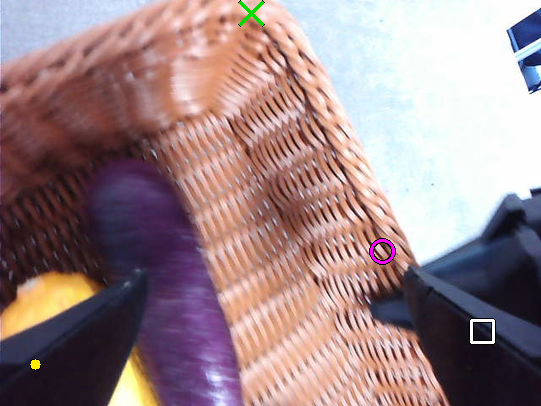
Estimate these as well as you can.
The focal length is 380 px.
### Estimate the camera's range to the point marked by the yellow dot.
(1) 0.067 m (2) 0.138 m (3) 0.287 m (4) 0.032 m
(1) 0.067 m

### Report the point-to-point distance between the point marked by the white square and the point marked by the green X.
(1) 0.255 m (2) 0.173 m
(2) 0.173 m

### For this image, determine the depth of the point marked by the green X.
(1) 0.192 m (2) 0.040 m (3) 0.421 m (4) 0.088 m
(1) 0.192 m

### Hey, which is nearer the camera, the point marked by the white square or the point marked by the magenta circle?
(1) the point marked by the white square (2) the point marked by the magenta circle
(1) the point marked by the white square

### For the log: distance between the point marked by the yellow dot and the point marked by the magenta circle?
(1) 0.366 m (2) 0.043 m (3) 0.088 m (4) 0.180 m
(4) 0.180 m

